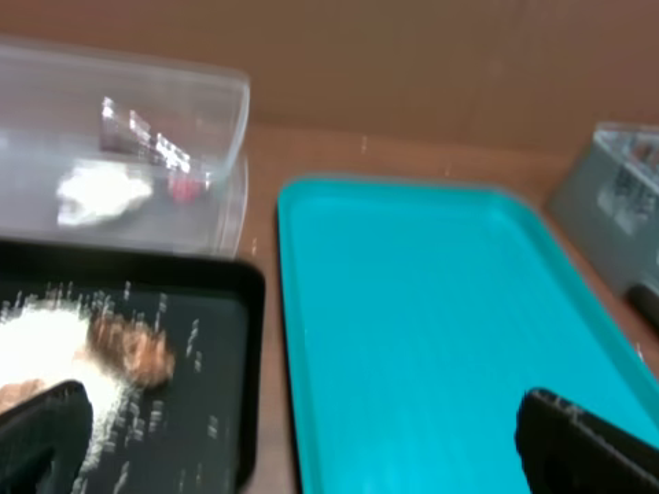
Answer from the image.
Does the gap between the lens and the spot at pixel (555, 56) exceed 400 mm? yes
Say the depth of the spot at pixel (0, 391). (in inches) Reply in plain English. The distance from the camera to the spot at pixel (0, 391) is 10.7 in.
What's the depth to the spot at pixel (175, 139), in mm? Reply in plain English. The z-distance from the camera to the spot at pixel (175, 139) is 498 mm.
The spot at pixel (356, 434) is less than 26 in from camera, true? yes
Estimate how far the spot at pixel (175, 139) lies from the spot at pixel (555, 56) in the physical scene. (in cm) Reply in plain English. Measured in 3D, the distance from the spot at pixel (555, 56) to the spot at pixel (175, 139) is 49.9 cm.
